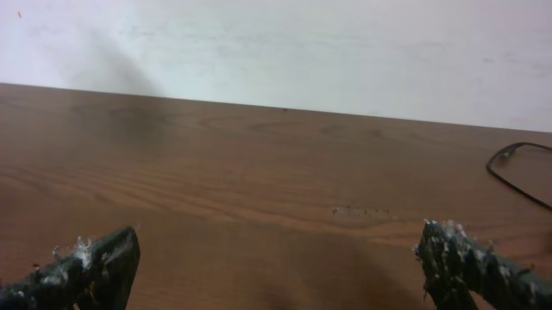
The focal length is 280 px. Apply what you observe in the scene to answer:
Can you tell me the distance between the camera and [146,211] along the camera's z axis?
1.132 feet

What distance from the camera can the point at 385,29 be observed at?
0.513 meters

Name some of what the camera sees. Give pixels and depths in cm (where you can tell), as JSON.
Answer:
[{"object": "pale wall", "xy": [276, 43], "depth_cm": 55.9}, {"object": "black cable", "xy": [492, 161]}]

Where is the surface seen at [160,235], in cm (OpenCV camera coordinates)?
(-12.6, 9.2, 31.3)

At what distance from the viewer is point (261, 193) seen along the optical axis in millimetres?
379

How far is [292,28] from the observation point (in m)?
0.539

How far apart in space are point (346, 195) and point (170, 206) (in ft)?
0.755

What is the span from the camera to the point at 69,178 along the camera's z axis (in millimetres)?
395

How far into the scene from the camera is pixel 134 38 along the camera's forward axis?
0.605 meters

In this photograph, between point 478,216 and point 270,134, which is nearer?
point 478,216

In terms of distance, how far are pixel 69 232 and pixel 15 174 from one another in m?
0.178

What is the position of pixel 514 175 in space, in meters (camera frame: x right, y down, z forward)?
(0.373, 0.033, 0.428)

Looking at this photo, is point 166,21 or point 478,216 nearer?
point 478,216

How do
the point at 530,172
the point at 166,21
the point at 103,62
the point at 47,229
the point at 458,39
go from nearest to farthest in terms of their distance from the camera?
the point at 47,229
the point at 530,172
the point at 458,39
the point at 166,21
the point at 103,62

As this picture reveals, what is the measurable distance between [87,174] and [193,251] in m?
0.229

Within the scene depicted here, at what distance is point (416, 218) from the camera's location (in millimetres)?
346

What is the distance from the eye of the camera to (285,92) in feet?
1.994

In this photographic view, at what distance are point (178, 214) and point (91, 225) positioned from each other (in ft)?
0.322
